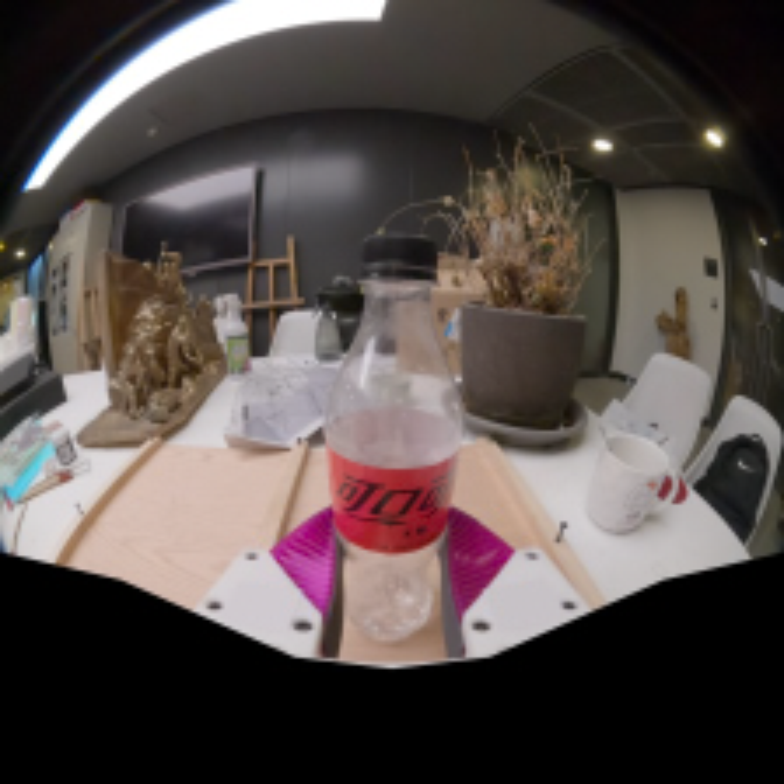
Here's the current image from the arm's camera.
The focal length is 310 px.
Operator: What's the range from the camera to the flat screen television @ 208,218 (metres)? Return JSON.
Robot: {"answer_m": 1.828}
